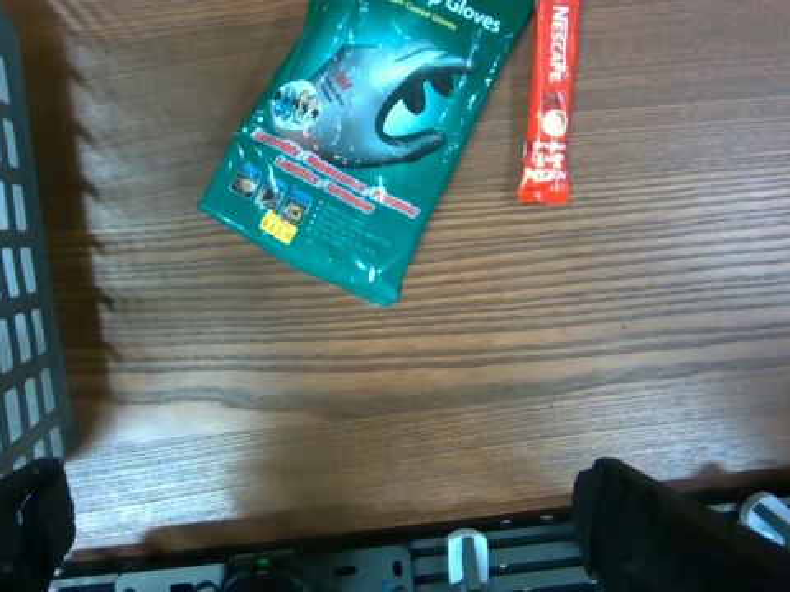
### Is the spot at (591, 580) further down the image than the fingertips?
yes

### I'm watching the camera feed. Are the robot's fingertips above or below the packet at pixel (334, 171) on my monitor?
below

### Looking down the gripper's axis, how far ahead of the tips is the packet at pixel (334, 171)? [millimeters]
265 millimeters

